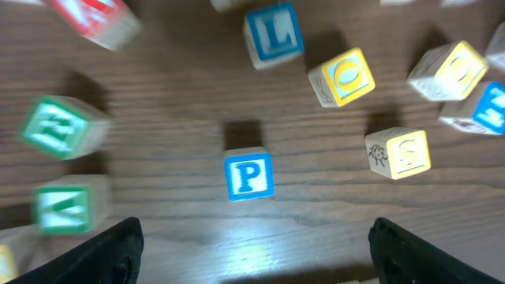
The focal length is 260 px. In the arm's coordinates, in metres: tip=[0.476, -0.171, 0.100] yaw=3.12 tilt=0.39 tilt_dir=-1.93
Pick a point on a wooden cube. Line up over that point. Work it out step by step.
Wooden cube: pixel (451, 68)
Going straight down, the gripper lands at: (237, 182)
Gap right in the image ≈ 0.148 m
Gap up in the image ≈ 0.079 m
Image right, in the arm's axes = (cos(yaw), sin(yaw)) = (cos(3.12), sin(3.12)) = (-1.000, 0.022)
Image up, in the arm's axes = (-sin(yaw), cos(yaw)) = (-0.022, -1.000)
Move = gap right * image right + gap up * image up = 0.148 * (-1.000, 0.022) + 0.079 * (-0.022, -1.000) = (-0.150, -0.076) m
Goal = tip + move = (0.476, -0.171) + (-0.150, -0.076) = (0.326, -0.247) m
Distance to move = sqrt((-0.150)^2 + (-0.076)^2) = 0.168 m
Lined up already (within 0.02 m)? 0.168 >= 0.02, so no
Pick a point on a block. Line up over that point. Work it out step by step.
Block: pixel (341, 79)
Going straight down, the gripper lands at: (237, 182)
Gap right in the image ≈ 0.069 m
Gap up in the image ≈ 0.069 m
Image right, in the arm's axes = (cos(yaw), sin(yaw)) = (cos(3.12), sin(3.12)) = (-1.000, 0.022)
Image up, in the arm's axes = (-sin(yaw), cos(yaw)) = (-0.022, -1.000)
Move = gap right * image right + gap up * image up = 0.069 * (-1.000, 0.022) + 0.069 * (-0.022, -1.000) = (-0.071, -0.067) m
Goal = tip + move = (0.476, -0.171) + (-0.071, -0.067) = (0.405, -0.238) m
Distance to move = sqrt((-0.071)^2 + (-0.067)^2) = 0.098 m
Lined up already (within 0.02 m)? 0.098 >= 0.02, so no
